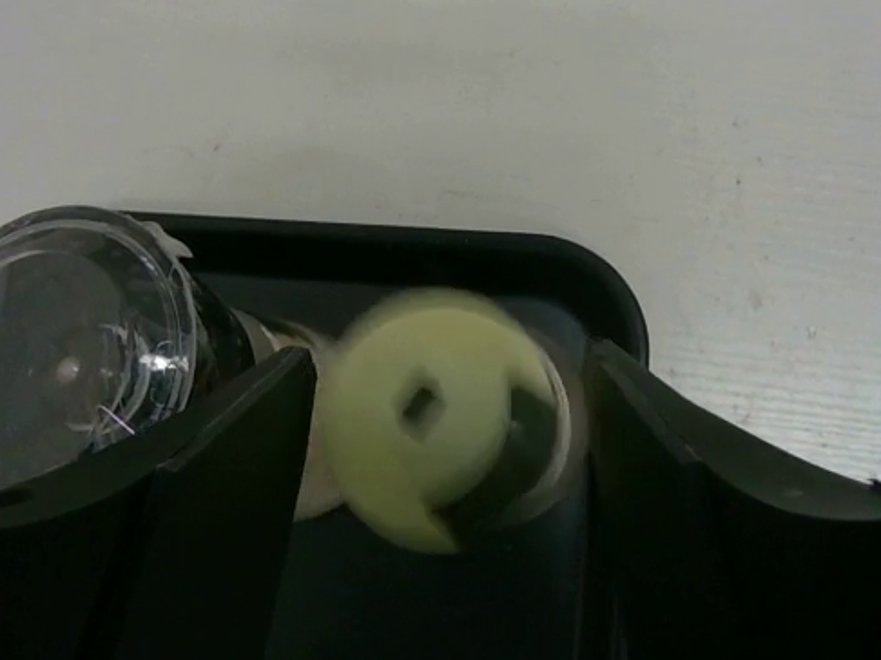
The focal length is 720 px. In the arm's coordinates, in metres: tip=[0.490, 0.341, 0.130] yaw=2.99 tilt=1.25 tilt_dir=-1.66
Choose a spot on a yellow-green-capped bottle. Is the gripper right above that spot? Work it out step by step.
Yellow-green-capped bottle: pixel (430, 417)
Spot straight below the gripper: (446, 359)
Offset right in the image ~ -0.002 m
Offset up in the image ~ -0.013 m
Image right, in the arm's axes = (cos(yaw), sin(yaw)) = (cos(2.99), sin(2.99)) = (-0.989, 0.151)
Image up, in the arm's axes = (-sin(yaw), cos(yaw)) = (-0.151, -0.989)
Move = offset right * image right + offset up * image up = -0.002 * (-0.989, 0.151) + (-0.013) * (-0.151, -0.989) = (0.004, 0.013) m
Target = tip + move = (0.490, 0.341) + (0.004, 0.013) = (0.494, 0.354) m
Distance to move = sqrt(0.004**2 + 0.013**2) = 0.014 m
Lined up (within 0.02 m)? 0.014 < 0.02, so yes
